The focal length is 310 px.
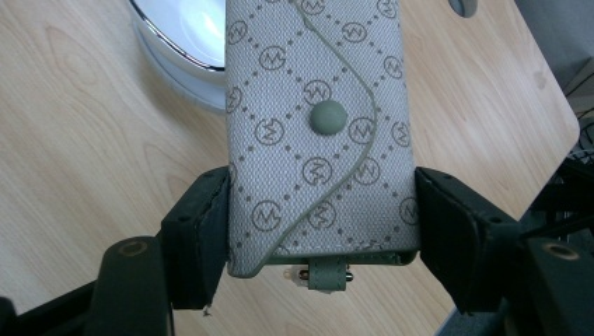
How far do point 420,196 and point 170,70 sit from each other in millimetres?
197

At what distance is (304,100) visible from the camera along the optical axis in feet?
0.273

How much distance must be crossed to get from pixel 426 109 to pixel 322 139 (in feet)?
0.892

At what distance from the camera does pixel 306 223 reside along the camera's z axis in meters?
0.079

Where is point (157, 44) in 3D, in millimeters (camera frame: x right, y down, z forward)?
(-77, -69, 168)

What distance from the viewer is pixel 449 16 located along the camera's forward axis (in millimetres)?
341

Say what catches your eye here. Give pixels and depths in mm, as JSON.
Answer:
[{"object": "grey key pouch", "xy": [318, 132], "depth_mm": 81}]

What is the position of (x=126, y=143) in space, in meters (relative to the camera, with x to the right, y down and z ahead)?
(-0.119, -0.017, 0.213)

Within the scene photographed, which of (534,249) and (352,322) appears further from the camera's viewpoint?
(352,322)

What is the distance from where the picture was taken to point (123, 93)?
0.216m

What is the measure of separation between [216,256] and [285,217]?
0.020 meters

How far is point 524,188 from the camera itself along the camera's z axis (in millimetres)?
357

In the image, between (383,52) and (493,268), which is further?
(383,52)

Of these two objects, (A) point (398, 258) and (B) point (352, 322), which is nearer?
(A) point (398, 258)

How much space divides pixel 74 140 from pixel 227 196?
177 millimetres

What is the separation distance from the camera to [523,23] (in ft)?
1.271

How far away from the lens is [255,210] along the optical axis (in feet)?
0.259

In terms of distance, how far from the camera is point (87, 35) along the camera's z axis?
0.211 meters
